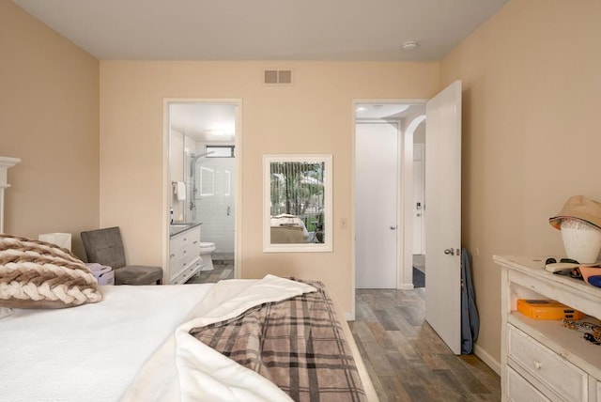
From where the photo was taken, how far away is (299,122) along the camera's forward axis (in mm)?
3268

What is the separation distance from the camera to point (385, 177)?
446 centimetres

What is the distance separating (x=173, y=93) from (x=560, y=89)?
331cm

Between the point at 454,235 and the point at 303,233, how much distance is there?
58.8 inches

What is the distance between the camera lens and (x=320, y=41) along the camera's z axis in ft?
9.31

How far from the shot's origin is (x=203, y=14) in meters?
2.40

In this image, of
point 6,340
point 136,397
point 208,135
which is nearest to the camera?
point 136,397

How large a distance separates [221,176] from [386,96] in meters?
4.19

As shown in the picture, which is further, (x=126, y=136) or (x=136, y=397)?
(x=126, y=136)

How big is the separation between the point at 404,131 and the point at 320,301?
3450 millimetres

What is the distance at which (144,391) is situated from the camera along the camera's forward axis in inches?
35.7

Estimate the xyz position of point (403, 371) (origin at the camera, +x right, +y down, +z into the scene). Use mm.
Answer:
(813, 1347, 2369)

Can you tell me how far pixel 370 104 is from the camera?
3316 mm

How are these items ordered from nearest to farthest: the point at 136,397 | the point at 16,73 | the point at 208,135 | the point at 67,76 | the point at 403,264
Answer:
the point at 136,397 < the point at 16,73 < the point at 67,76 < the point at 403,264 < the point at 208,135

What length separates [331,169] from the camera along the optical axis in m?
3.27

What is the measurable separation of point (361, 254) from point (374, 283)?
1.54 ft

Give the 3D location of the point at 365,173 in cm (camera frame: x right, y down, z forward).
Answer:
(97, -41, 445)

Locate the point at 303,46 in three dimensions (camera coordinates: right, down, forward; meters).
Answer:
(0.03, -1.51, 2.93)

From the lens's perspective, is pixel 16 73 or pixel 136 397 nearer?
pixel 136 397

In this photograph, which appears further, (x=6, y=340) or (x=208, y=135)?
(x=208, y=135)

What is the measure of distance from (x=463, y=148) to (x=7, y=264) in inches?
132

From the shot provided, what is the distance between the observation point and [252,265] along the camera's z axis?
328 centimetres

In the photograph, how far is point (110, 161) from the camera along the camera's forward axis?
326 centimetres
